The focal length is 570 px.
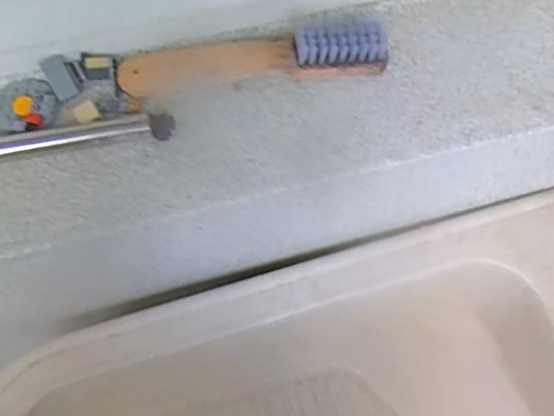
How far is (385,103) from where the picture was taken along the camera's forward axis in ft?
1.456

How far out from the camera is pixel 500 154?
45.7cm

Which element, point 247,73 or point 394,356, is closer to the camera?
point 247,73

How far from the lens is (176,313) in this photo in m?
0.507

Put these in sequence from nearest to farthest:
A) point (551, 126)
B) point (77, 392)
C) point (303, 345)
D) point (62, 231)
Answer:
point (62, 231) < point (551, 126) < point (77, 392) < point (303, 345)

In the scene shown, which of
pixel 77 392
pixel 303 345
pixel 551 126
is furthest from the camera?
pixel 303 345

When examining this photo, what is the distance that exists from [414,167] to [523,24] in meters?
0.153

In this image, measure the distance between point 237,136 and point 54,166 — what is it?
0.136 m

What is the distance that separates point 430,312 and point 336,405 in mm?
133

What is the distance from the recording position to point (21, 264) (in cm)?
42.1

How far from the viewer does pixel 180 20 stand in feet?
1.439

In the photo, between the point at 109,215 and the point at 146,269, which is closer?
the point at 109,215

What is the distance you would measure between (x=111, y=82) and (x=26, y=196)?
0.356 ft

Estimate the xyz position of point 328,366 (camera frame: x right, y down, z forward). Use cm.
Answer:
(5.3, 16.3, 59.0)

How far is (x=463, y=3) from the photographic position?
0.473 m

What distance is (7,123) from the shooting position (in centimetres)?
42.3

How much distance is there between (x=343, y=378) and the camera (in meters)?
0.587

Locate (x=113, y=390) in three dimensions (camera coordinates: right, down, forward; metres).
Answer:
(-0.150, 0.167, 0.525)

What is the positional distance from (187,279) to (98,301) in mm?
91

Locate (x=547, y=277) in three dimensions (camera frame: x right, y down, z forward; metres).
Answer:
(0.245, 0.063, 0.521)

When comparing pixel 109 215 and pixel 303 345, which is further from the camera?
pixel 303 345

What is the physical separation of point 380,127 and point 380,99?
0.024 m

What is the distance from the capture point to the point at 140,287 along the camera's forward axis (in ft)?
1.727
